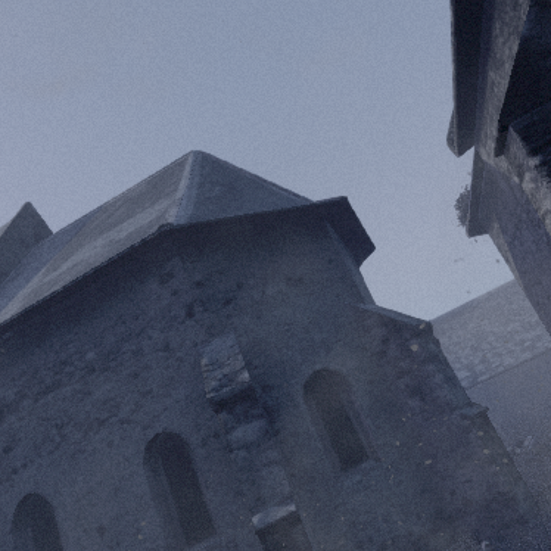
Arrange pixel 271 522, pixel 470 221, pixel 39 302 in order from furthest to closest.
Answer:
1. pixel 470 221
2. pixel 39 302
3. pixel 271 522

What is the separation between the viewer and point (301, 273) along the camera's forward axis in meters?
9.65

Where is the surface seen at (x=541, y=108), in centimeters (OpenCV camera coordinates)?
(259, -162, 438)

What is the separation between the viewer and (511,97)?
4.48 m

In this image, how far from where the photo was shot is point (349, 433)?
8.34 meters

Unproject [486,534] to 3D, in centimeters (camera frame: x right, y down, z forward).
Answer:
(360, 441, 748)

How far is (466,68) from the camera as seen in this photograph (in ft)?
23.0

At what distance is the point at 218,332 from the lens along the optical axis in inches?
337

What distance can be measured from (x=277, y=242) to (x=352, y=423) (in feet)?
12.9

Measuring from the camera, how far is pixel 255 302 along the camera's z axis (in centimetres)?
905

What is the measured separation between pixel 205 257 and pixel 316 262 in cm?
227

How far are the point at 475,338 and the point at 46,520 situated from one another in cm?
3164

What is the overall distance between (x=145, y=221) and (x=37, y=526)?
619cm

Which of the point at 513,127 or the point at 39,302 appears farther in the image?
the point at 39,302

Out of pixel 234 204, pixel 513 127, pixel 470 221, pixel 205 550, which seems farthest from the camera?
pixel 470 221

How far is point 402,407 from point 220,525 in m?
3.78

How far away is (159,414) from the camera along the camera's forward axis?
8.44m

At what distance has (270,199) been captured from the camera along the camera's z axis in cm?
1083

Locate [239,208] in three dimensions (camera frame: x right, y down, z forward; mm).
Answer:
(-717, -1405, 10309)

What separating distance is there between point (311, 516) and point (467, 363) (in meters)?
28.4

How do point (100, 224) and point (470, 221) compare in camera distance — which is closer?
point (100, 224)

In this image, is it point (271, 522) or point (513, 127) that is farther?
point (271, 522)

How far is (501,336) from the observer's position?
3260 cm
